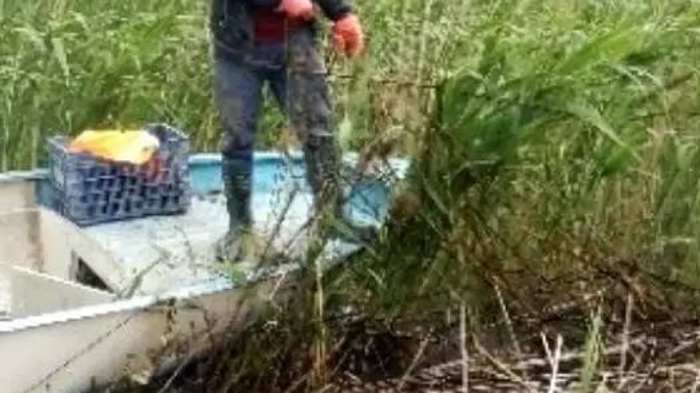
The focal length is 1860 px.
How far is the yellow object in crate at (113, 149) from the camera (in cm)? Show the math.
Opposite edges: (68, 147), (158, 147)
Real size: about 33.5 cm
Apparent size = 158 - 68 = 90 px
Depth = focal length * real size / apparent size = 1860 * 33.5 / 90 = 692.3 cm
